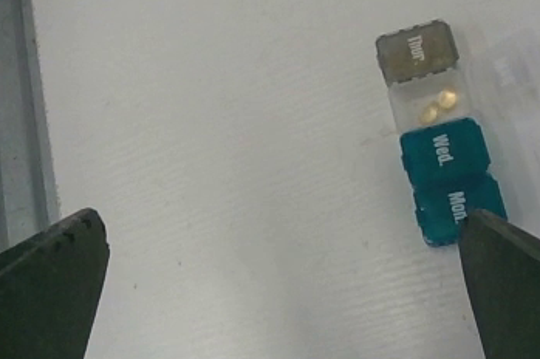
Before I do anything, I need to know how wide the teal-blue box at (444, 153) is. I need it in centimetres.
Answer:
2.9 centimetres
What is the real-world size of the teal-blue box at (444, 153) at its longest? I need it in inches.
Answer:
1.6 inches
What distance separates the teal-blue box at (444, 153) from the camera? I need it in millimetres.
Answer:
293 millimetres
